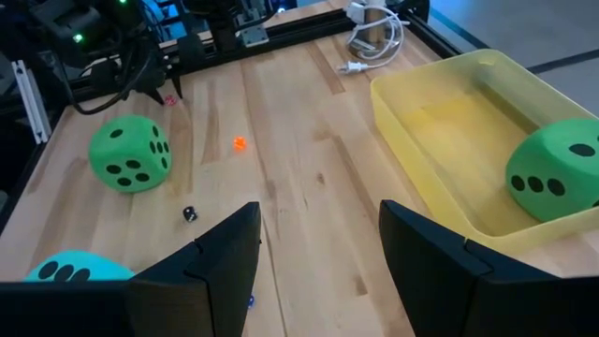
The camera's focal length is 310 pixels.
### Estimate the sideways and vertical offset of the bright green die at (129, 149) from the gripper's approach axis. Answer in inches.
left by 8.8 and down by 2.2

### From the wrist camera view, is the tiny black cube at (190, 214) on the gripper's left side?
yes

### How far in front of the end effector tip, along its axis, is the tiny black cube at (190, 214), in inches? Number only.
9.4

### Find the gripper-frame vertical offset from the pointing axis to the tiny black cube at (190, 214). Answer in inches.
down by 5.3

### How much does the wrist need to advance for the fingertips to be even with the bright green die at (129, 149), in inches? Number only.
10.5

